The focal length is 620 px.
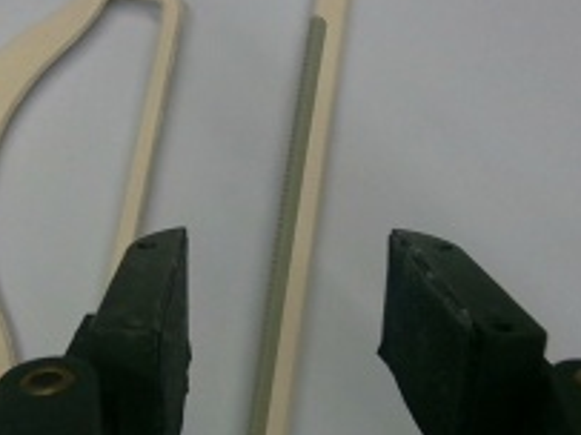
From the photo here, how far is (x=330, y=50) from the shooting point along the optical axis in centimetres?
22.8

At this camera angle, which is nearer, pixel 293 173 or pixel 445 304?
pixel 445 304

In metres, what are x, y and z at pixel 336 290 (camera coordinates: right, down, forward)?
(0.015, 0.024, 0.208)

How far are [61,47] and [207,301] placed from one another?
10.3 centimetres

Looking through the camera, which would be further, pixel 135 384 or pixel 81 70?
pixel 81 70

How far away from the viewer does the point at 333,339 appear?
0.670 ft

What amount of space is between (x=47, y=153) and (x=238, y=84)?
0.070 m

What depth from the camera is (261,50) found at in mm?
224

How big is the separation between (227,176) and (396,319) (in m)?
0.121

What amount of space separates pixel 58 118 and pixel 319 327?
11.3 cm

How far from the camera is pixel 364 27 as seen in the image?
9.13 inches

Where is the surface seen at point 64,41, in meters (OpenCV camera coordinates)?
(-0.080, -0.062, 0.214)

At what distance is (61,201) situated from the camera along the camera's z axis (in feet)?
0.661

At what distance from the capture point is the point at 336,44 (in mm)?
229

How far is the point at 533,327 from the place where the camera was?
7.5 cm

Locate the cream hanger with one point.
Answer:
(290, 241)

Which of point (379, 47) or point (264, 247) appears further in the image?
point (379, 47)

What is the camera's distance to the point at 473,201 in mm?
222
